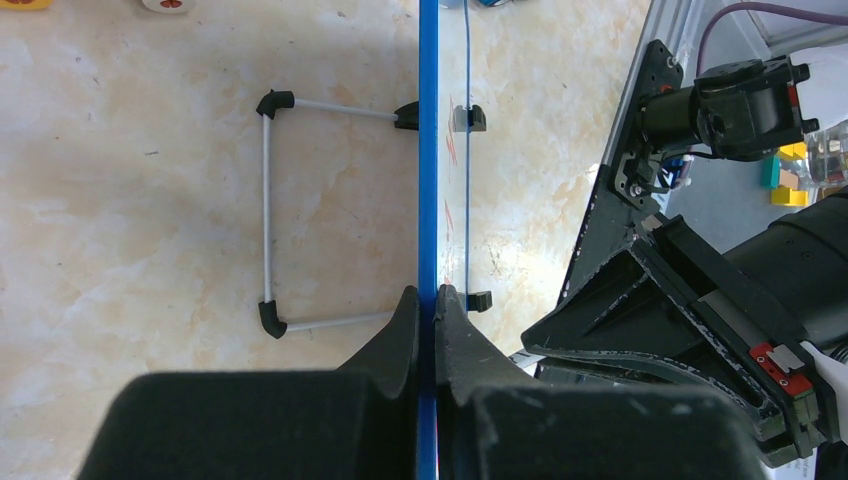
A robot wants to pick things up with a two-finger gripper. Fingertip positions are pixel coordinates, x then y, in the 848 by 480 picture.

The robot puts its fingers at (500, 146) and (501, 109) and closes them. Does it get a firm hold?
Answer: No

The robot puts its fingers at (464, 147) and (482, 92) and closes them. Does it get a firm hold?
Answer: Yes

